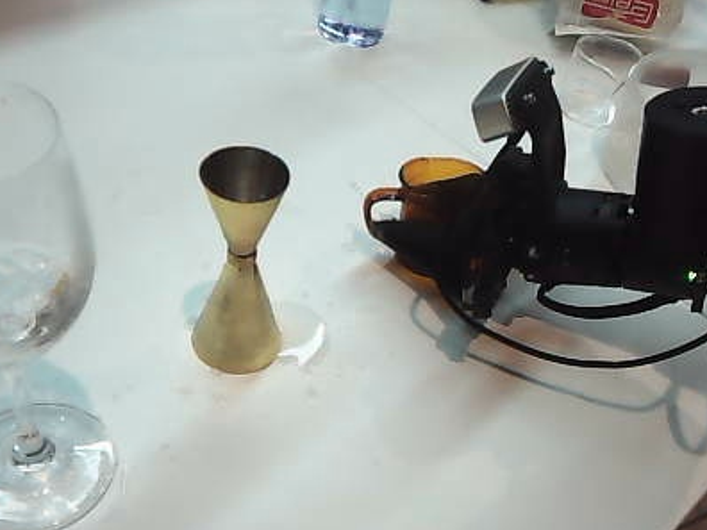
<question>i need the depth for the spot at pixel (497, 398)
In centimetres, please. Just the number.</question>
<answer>47.1</answer>
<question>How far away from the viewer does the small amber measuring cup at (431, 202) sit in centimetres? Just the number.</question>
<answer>49.1</answer>
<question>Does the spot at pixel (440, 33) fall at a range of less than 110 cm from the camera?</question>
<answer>yes</answer>
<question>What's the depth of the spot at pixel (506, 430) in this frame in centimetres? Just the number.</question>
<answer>45.6</answer>
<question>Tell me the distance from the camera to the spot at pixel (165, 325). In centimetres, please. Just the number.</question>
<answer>47.1</answer>
